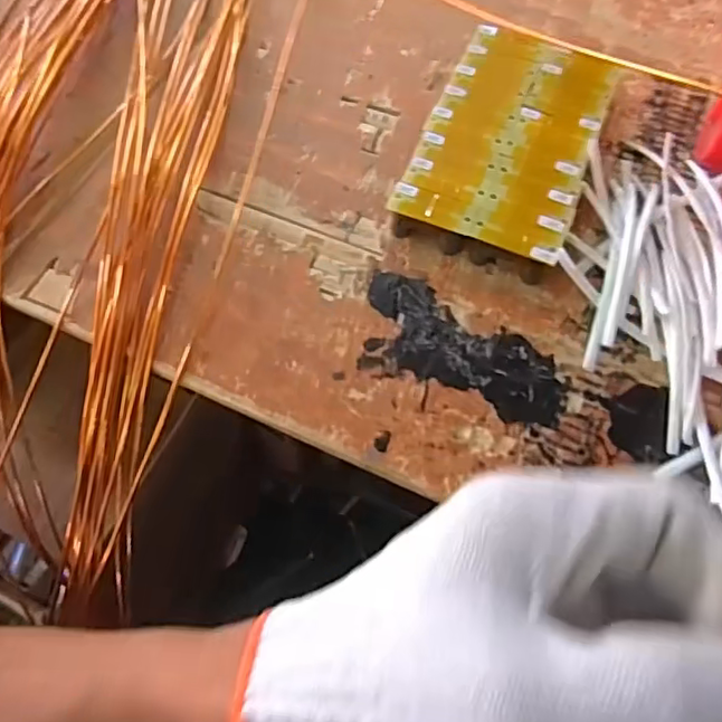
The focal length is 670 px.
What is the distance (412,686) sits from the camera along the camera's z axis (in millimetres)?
159

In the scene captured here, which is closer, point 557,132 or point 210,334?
point 210,334

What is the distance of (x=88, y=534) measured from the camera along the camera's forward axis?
1.717 ft

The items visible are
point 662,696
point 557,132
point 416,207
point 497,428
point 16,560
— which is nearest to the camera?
point 662,696

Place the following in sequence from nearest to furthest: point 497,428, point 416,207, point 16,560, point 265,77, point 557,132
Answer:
point 497,428 → point 416,207 → point 557,132 → point 265,77 → point 16,560

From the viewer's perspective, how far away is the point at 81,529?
0.522m

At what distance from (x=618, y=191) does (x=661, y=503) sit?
48.5cm

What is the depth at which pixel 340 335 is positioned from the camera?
530 millimetres

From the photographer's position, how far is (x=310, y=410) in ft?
1.650

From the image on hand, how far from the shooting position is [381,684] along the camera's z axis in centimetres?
16.3

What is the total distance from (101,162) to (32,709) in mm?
500

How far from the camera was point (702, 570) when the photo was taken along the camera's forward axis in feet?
0.586

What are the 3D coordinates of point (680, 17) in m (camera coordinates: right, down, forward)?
(0.355, -0.383, 0.751)

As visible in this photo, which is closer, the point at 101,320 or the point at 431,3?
the point at 101,320

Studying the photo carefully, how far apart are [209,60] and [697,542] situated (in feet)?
2.060

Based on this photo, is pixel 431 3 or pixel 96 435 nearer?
pixel 96 435

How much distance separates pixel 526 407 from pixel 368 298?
0.150 m

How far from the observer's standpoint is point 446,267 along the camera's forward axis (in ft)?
1.852

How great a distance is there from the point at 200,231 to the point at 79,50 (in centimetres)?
26.6

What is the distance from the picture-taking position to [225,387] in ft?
1.663

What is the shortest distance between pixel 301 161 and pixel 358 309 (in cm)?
16.5

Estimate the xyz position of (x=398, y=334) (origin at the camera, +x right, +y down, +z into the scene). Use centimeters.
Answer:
(2.9, -2.1, 53.3)

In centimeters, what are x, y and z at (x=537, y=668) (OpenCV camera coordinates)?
(3.9, 6.9, 15.4)
